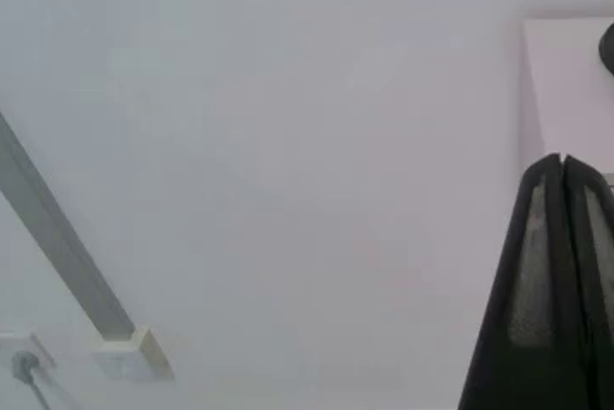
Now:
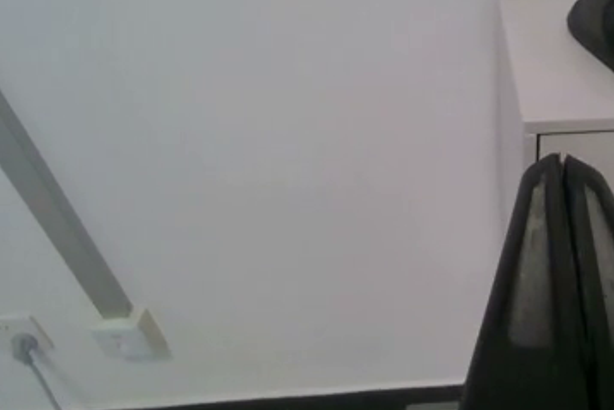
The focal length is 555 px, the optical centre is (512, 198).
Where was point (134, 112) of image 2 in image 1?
[135, 131]
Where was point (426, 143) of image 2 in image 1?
[442, 169]
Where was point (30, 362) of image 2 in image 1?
[29, 381]
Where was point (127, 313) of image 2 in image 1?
[129, 335]
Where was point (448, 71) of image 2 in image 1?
[467, 94]
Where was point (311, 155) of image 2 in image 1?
[320, 179]
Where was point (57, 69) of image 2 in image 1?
[55, 85]
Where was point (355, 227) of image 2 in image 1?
[366, 254]
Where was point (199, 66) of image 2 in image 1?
[203, 84]
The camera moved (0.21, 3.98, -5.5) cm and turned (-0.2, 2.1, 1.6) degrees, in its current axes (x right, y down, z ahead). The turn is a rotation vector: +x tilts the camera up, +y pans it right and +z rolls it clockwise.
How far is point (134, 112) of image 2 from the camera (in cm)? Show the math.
In image 1: (135, 131)
Lens distortion: small
Corrected for the turn = (135, 131) rotated by (0.2, -2.1, -1.6) degrees = (103, 138)
Disparity in x = 103 − 134 = -31 px
Pixels from centre = 103 − 512 = -409 px
Depth = (focal length × move right − pixels from centre × move ahead) / disparity = (555 × 0.21 − (-409) × (-5.5)) / (-31) = (116.55 − 2249.5) / (-31) = -2132.95 / (-31) = 68.8 cm
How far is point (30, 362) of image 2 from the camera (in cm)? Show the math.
In image 1: (29, 381)
Lens distortion: too large to triangulate
Depth ≈ 89.9 cm
